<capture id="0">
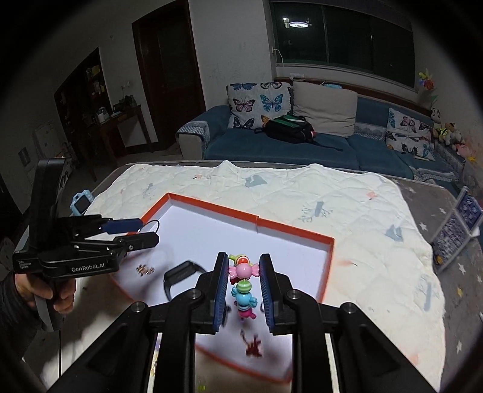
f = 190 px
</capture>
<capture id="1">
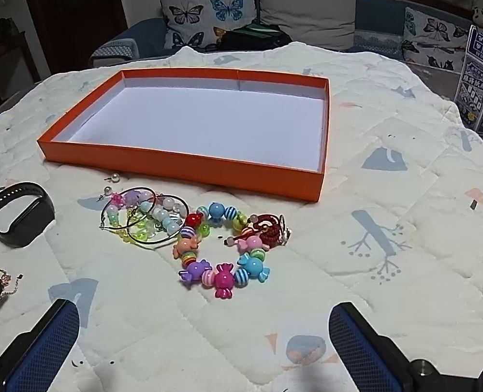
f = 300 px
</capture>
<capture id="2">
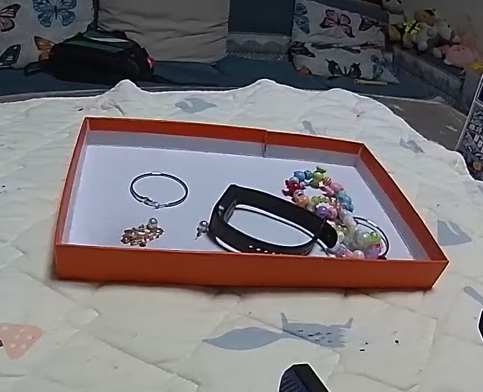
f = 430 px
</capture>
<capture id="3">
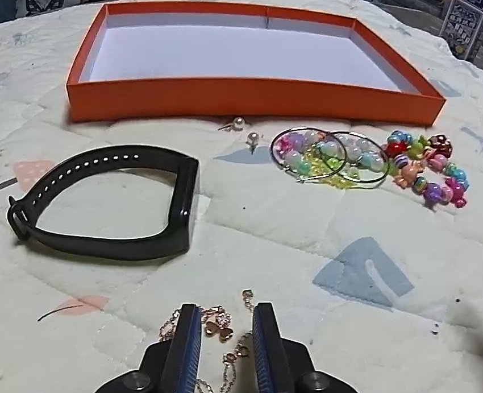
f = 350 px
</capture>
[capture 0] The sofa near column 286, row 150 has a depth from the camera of 1.2 m.
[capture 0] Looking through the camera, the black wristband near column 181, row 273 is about 0.2 m away.
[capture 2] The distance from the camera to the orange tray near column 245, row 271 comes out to 0.3 m.
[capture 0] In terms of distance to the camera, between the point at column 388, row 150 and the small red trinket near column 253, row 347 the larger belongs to the point at column 388, row 150.
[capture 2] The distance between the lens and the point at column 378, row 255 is 0.3 m.
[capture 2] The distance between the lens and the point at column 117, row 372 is 0.2 m.
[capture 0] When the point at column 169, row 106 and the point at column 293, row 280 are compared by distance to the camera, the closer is the point at column 293, row 280.
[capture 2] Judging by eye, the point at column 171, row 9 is 1.8 m from the camera.
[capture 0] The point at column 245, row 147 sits 1.3 m from the camera.
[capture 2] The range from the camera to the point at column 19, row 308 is 0.2 m.
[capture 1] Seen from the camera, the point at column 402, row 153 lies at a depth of 0.3 m.
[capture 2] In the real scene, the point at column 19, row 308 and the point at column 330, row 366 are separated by 0.2 m, point to point.
